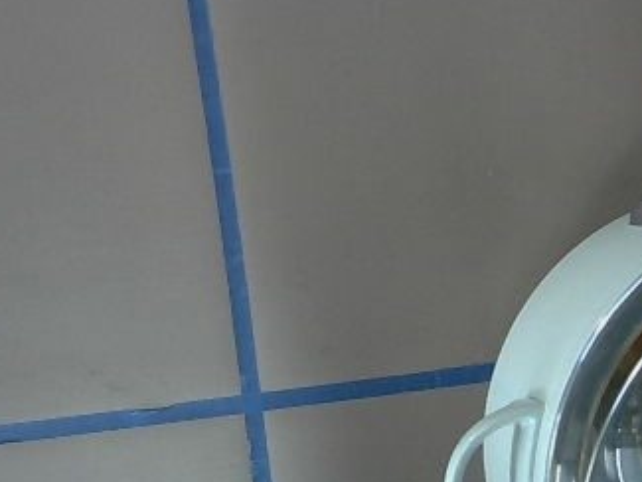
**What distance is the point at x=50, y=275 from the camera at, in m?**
0.477 meters.

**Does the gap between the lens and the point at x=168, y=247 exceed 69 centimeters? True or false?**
False.

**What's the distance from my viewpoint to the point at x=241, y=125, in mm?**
477 millimeters.

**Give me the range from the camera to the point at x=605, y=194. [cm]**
47.7 centimeters.

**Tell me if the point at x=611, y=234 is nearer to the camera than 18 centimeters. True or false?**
False.

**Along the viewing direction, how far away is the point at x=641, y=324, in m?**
0.351 meters.

